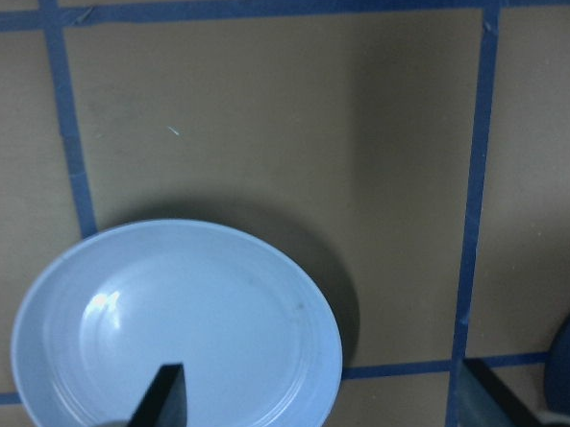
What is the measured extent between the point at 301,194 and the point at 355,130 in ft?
0.16

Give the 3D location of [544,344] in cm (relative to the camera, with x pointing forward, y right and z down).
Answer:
(31.6, 18.4, 9.3)

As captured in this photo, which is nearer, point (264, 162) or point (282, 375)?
point (264, 162)

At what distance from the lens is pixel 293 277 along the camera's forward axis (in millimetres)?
272

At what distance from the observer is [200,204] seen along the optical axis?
0.27 metres

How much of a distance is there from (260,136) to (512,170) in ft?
0.51

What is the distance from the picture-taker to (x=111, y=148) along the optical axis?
0.26 metres

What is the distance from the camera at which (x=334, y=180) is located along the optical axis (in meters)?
0.27

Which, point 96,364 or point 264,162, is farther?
point 96,364

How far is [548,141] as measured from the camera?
26.9cm

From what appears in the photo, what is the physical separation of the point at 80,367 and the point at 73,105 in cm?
17.0

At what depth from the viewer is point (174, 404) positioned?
0.13 meters

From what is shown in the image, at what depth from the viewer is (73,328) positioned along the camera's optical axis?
0.28m

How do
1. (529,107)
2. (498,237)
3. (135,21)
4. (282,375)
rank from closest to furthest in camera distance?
1. (135,21)
2. (529,107)
3. (498,237)
4. (282,375)

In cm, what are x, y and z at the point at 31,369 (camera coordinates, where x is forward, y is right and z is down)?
(27.9, -15.8, 9.8)

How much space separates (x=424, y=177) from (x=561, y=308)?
0.466 feet

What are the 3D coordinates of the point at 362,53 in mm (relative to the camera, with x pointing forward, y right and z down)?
(248, 43, -89)

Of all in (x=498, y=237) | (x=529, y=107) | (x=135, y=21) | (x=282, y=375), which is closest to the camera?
(x=135, y=21)

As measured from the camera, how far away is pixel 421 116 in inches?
10.25

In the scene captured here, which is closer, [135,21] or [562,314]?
[135,21]

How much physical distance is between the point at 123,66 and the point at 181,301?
145 millimetres

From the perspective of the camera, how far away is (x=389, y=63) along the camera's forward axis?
0.820 feet

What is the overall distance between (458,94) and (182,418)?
221mm
